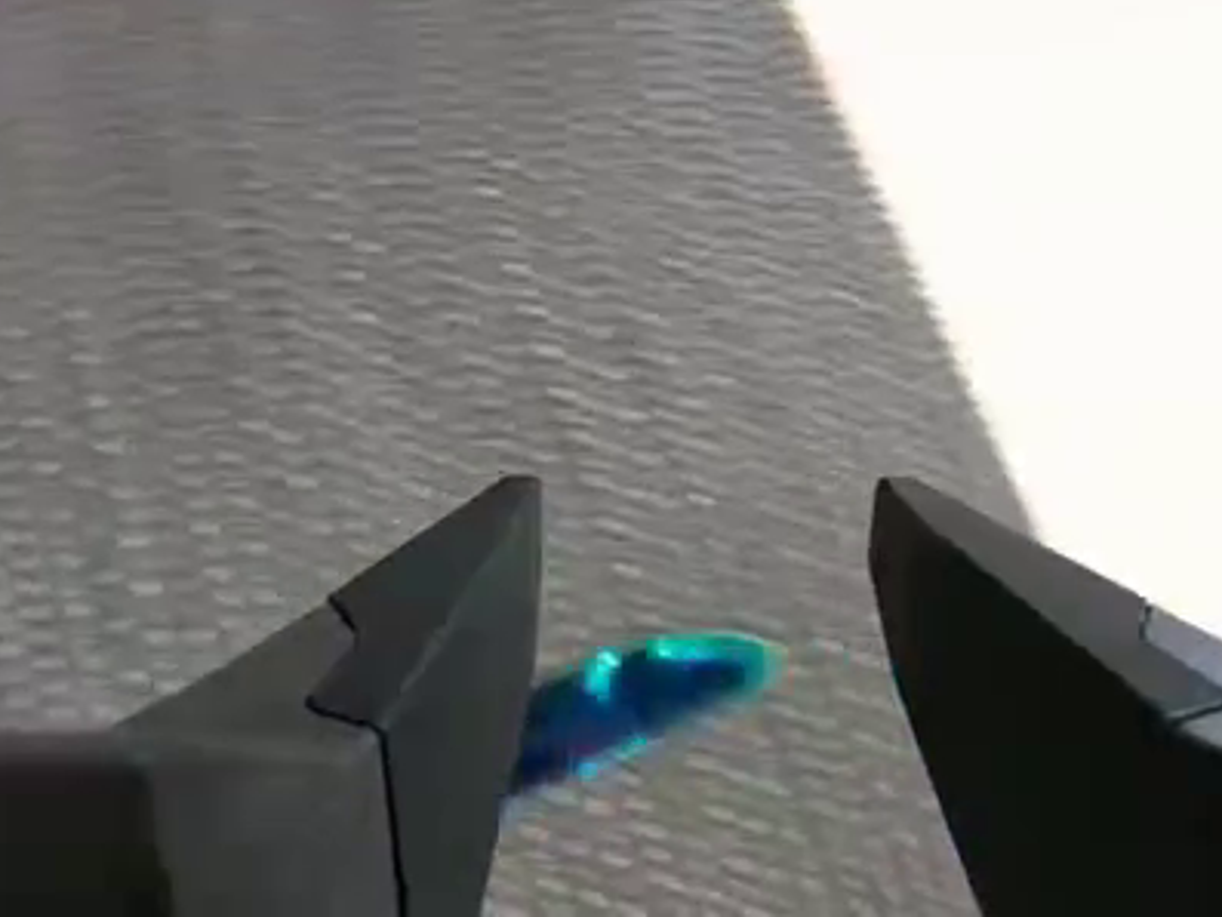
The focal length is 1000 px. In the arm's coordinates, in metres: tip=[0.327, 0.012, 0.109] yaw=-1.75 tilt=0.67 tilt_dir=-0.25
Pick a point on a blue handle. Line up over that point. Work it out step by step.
Blue handle: at (644, 690)
Going straight down, the gripper lands at: (660, 609)
Error right in the image ≈ -0.003 m
Error up in the image ≈ -0.017 m
Image right, in the arm's axes = (cos(yaw), sin(yaw)) = (cos(-1.75), sin(-1.75)) = (-0.178, -0.984)
Image up, in the arm's axes = (-sin(yaw), cos(yaw)) = (0.984, -0.178)
Move = error right × image right + error up × image up = -0.003 × (-0.178, -0.984) + (-0.017) × (0.984, -0.178) = (-0.016, 0.006) m
Goal = tip + move = (0.327, 0.012) + (-0.016, 0.006) = (0.311, 0.018) m
Distance to move = √((-0.016)² + 0.006²) = 0.017 m
Lined up before the move (within 0.02 m)? 0.017 < 0.02, so yes
